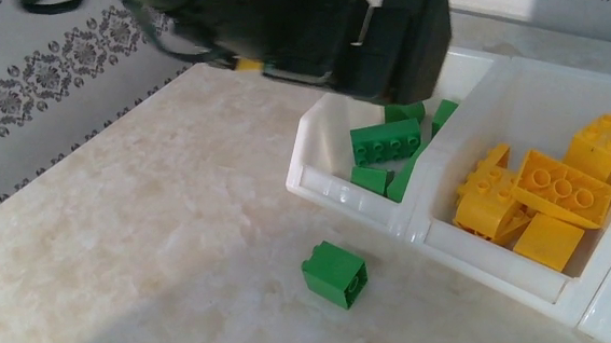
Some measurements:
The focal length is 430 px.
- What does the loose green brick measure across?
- It measures about 0.048 metres.
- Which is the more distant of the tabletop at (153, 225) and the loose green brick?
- That's the tabletop.
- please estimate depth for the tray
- The depth is 0.353 metres.
